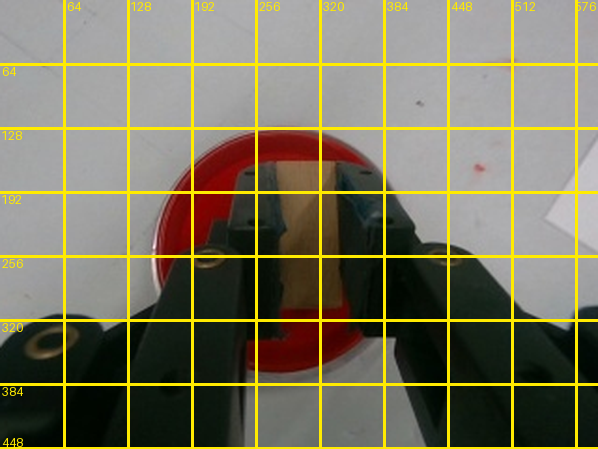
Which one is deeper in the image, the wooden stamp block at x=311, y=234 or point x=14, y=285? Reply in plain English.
Point x=14, y=285 lies farther out.
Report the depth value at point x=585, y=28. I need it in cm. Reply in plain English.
Approximately 15.5 centimetres.
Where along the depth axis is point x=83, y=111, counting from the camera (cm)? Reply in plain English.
The depth is 15.6 centimetres.
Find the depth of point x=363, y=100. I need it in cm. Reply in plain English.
Around 15.1 centimetres.
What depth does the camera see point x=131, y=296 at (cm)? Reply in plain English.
Point x=131, y=296 sits about 13.7 centimetres away.
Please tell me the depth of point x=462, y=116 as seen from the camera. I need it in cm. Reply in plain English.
Close to 14.8 centimetres.
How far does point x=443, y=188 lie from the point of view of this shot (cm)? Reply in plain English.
Somewhere near 14.2 centimetres.
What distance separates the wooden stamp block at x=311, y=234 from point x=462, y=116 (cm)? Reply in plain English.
I get 8.4 centimetres.
